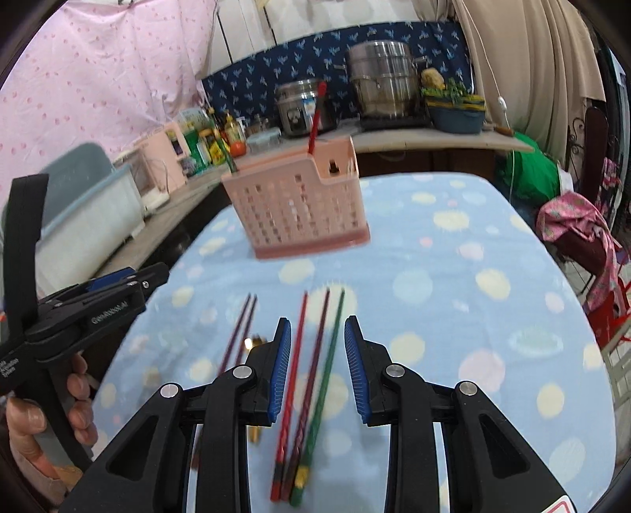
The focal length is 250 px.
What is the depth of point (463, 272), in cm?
26.2
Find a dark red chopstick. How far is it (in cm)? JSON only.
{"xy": [316, 113], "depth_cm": 28.7}
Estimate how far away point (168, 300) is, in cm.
37.1
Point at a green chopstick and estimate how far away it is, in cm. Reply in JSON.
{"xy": [305, 465], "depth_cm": 15.0}
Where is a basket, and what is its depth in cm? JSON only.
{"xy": [294, 209], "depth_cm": 33.2}
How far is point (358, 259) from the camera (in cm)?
33.2
